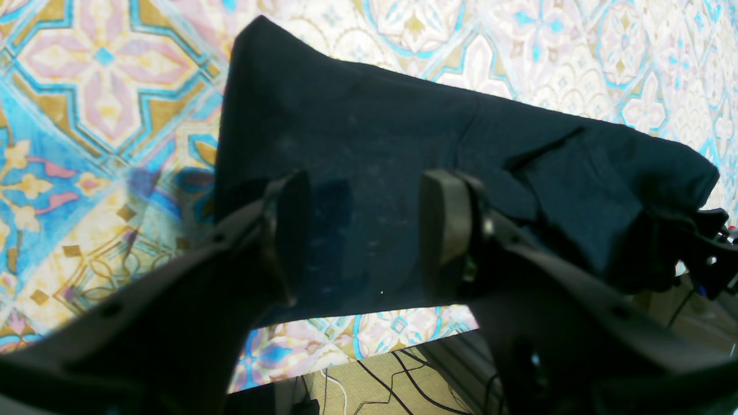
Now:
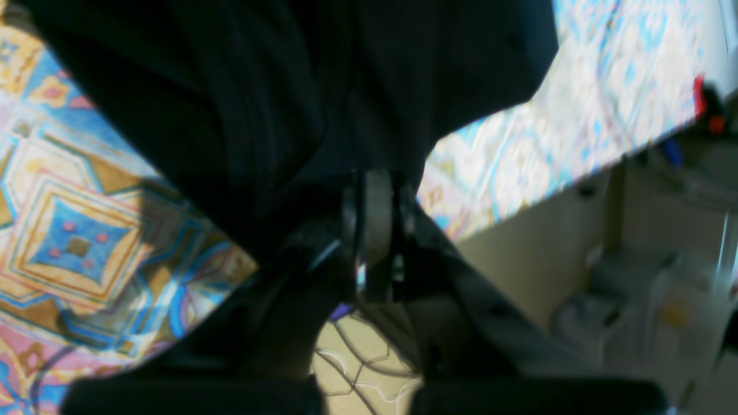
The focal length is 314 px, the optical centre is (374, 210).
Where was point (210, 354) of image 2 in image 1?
on the gripper
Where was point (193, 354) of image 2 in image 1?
on the gripper
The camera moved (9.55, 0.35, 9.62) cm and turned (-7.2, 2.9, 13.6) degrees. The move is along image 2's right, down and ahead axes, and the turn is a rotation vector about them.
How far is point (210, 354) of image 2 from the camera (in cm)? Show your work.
In image 1: it moves with the camera, so can't triangulate
Depth by eye ~ 5.2 cm
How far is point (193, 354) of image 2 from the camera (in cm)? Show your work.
In image 1: it moves with the camera, so can't triangulate
Depth by eye ~ 5.2 cm
